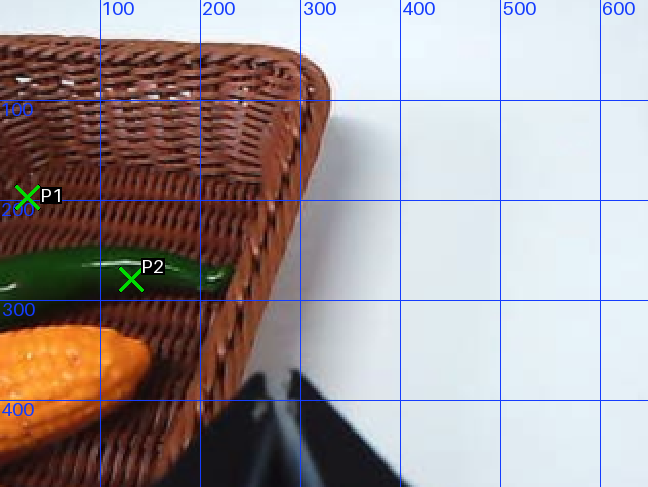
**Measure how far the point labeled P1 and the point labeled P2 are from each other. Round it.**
Approximately 10 centimeters

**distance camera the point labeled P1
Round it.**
Approximately 44 centimeters

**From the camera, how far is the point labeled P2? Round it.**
Approximately 37 centimeters

